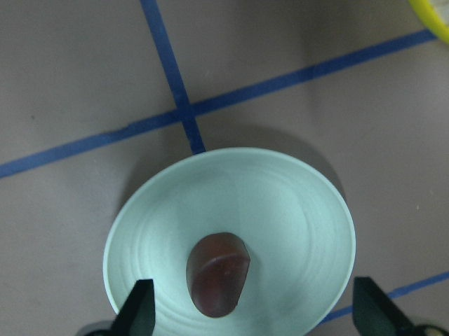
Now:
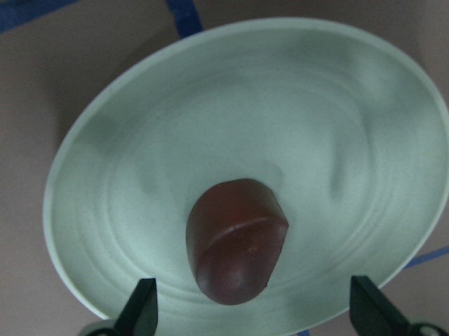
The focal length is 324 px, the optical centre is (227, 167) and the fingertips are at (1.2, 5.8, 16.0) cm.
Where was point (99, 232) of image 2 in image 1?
[130, 263]
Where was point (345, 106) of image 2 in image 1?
[286, 191]
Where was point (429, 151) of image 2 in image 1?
[339, 220]
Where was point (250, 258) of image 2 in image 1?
[226, 279]
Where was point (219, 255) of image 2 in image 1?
[206, 277]
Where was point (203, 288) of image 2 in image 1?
[195, 301]
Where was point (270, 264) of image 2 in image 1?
[239, 286]
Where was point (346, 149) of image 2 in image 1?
[290, 217]
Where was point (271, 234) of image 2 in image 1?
[238, 264]
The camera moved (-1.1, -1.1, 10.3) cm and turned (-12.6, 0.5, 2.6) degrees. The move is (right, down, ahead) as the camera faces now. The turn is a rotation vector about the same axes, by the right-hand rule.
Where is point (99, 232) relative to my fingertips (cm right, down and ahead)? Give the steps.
In image 1: (130, 263)
Lens distortion: small
With the camera's turn undone = (130, 263) rotated by (12.6, -0.5, -2.6) degrees = (134, 193)
Disparity in y = 193 − 232 = -39 px
Pixels from centre = 193 − 167 = 26 px
Depth = (focal length × move down − pixels from centre × move ahead) ÷ disparity = (324 × (-1.1) − 26 × 10.3) ÷ (-39) = (-356.4 − 267.8) ÷ (-39) = -624.2 ÷ (-39) = 16.0 cm
Right of the camera = (x − centre x) × depth ÷ focal length = (99 − 227) × 16.0 ÷ 324 = -6.3 cm
Down from the camera = (y − centre y) × depth ÷ focal length = (232 − 167) × 16.0 ÷ 324 = 3.2 cm
Offset = (right, down, depth) − fingertips = (-6.3, 3.2, 16.0) − (1.2, 5.8, 16.0) = (-7.5, -2.6, 0.0) cm
Between the fingers? no
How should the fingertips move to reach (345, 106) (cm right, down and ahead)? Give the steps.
In image 1: (286, 191)
Lens distortion: small
With the camera's turn undone = (286, 191) rotated by (12.6, -0.5, -2.6) degrees = (283, 117)
Disparity in x = 283 − 345 = -62 px
Pixels from centre = 283 − 227 = 56 px
Depth = (focal length × move right − pixels from centre × move ahead) ÷ disparity = (324 × (-1.1) − 56 × 10.3) ÷ (-62) = (-356.4 − 576.8) ÷ (-62) = -933.2 ÷ (-62) = 15.1 cm
Right of the camera = (x − centre x) × depth ÷ focal length = (345 − 227) × 15.1 ÷ 324 = 5.5 cm
Down from the camera = (y − centre y) × depth ÷ focal length = (106 − 167) × 15.1 ÷ 324 = -2.8 cm
Offset = (right, down, depth) − fingertips = (5.5, -2.8, 15.1) − (1.2, 5.8, 16.0) = (4.3, -8.6, -0.9) cm
Between the fingers? no
